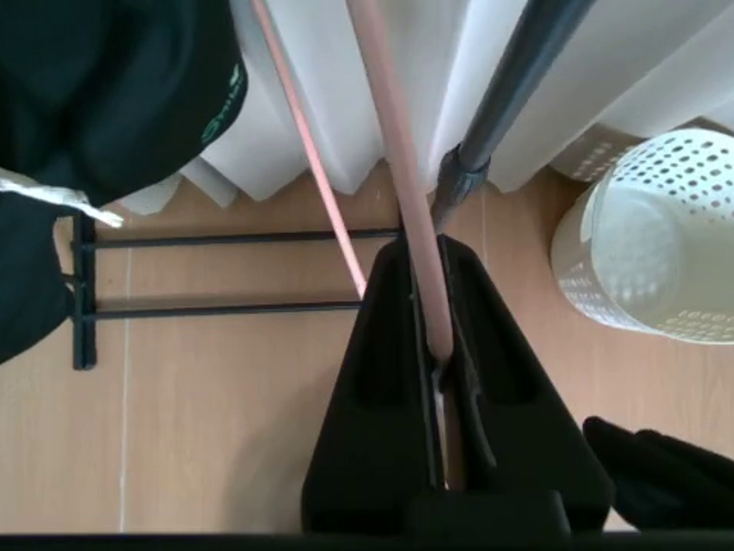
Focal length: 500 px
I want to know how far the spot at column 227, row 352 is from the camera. 118.3 cm
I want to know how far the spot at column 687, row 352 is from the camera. 116.6 cm
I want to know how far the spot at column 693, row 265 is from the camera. 112.4 cm
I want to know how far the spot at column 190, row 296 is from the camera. 119.6 cm
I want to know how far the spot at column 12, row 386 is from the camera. 117.7 cm
